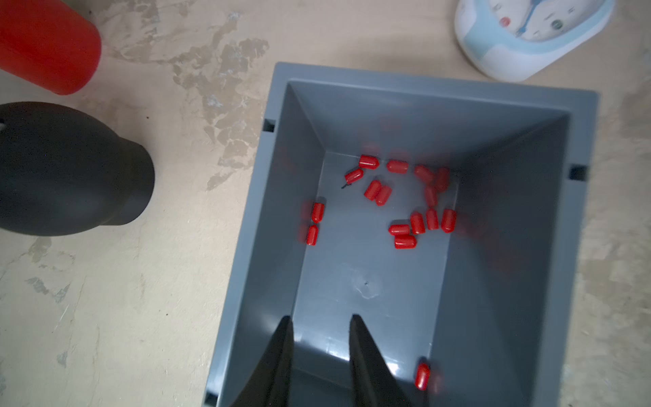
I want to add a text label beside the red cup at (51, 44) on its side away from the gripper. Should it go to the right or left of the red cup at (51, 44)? left
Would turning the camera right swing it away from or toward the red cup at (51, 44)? away from
